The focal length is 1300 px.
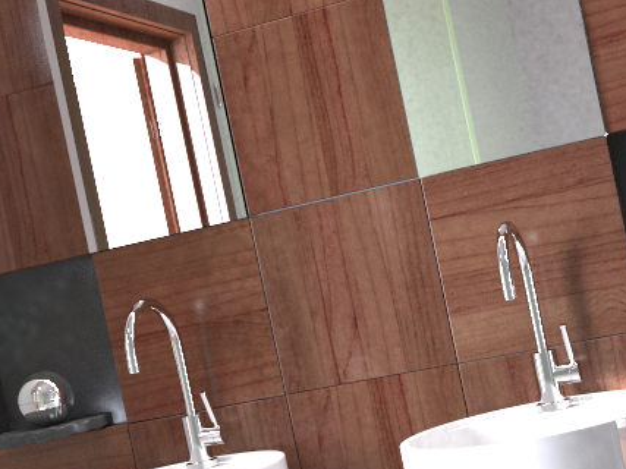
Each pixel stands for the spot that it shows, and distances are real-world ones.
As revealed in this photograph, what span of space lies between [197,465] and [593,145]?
0.86m

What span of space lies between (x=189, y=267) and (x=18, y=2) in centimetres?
59

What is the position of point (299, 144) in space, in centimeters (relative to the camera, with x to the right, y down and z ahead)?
(-2, -15, 225)

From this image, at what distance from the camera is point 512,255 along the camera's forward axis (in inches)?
83.9

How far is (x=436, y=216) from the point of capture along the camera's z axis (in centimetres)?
217

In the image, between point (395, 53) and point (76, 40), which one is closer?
point (395, 53)

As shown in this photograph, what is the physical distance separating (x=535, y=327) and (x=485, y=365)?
13 cm

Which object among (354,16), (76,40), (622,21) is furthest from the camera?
(76,40)

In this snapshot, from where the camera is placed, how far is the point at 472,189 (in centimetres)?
215

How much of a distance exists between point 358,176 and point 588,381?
0.52m

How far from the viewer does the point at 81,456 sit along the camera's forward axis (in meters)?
2.41

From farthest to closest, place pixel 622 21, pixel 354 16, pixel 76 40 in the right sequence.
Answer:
pixel 76 40 > pixel 354 16 > pixel 622 21

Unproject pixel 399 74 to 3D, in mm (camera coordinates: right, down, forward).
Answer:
(145, -267, 2184)

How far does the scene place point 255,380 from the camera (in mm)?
2290

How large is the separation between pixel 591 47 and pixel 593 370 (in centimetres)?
52

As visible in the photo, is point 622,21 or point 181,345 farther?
point 181,345

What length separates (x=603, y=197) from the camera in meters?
2.08

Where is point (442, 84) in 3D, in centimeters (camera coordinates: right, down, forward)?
(21, -25, 216)

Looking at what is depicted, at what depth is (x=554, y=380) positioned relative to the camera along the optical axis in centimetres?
205

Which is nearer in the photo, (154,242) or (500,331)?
(500,331)

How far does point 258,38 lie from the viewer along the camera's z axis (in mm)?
2272

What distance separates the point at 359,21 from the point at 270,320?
0.54 meters

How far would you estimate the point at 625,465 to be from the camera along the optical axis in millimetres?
1722
